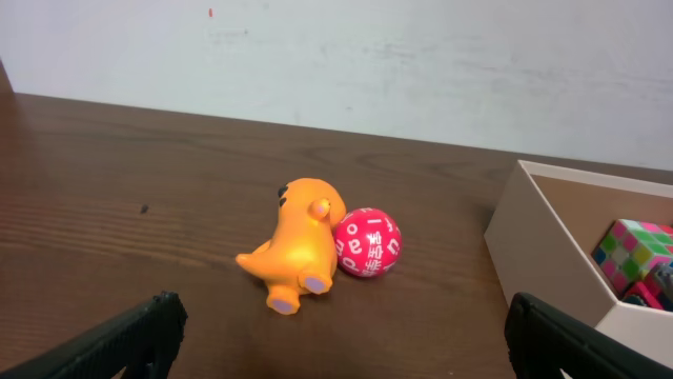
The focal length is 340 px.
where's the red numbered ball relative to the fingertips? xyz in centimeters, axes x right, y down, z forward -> 2.5, 0.5, 19.6
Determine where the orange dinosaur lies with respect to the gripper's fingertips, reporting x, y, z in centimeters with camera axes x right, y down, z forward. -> -3.4, 2.0, 15.9
